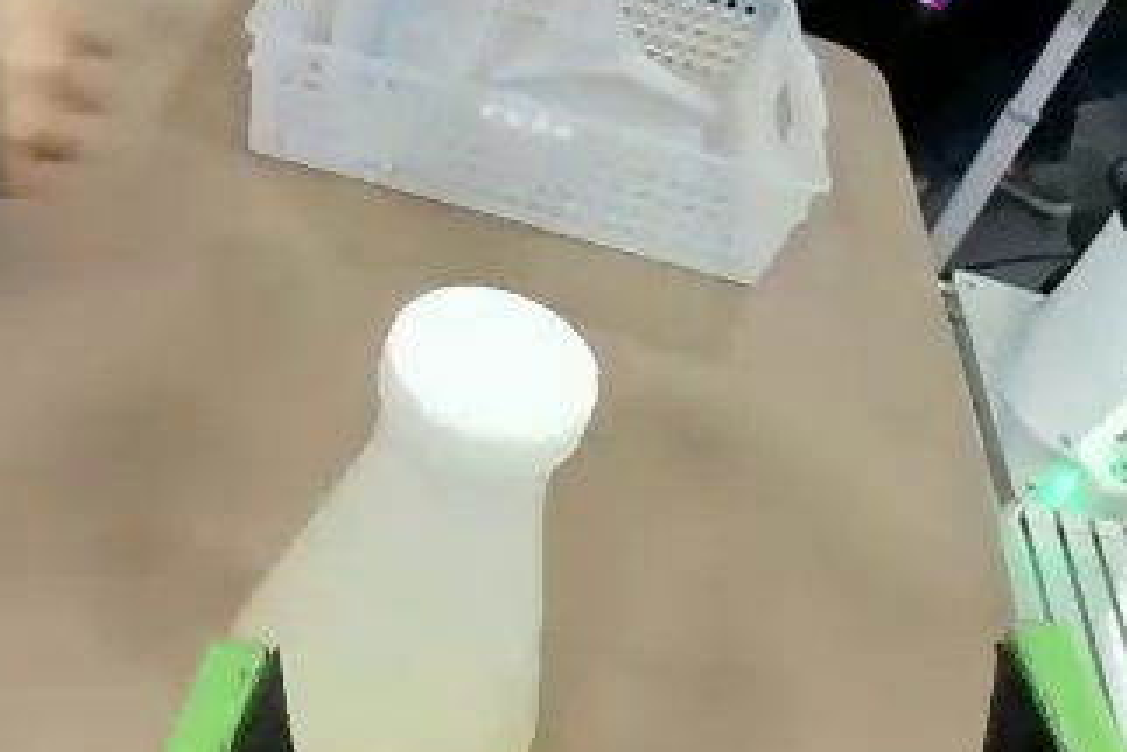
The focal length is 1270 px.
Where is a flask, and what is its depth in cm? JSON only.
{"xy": [421, 589], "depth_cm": 31.4}
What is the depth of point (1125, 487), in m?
0.826
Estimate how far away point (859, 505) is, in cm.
55.2
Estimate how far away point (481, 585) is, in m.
0.318
